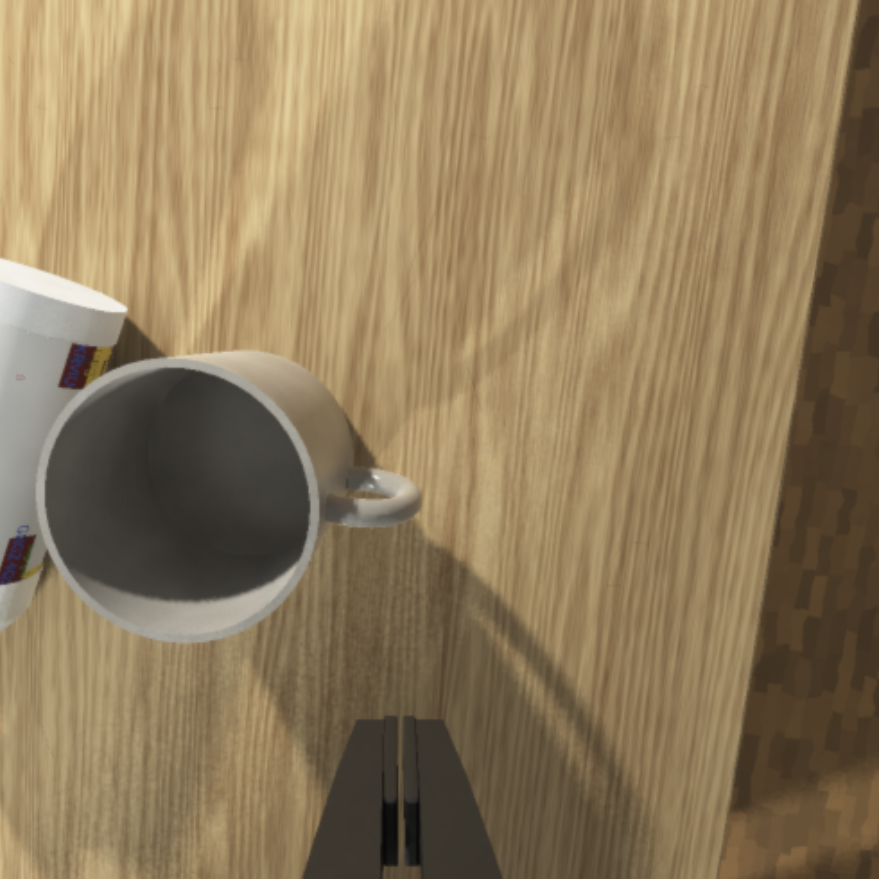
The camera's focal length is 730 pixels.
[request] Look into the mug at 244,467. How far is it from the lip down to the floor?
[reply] 8.5 cm
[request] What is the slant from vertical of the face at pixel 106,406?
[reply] 0 degrees
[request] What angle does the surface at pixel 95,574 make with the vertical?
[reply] 0 degrees
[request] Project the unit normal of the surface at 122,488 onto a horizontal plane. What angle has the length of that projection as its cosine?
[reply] 0 degrees
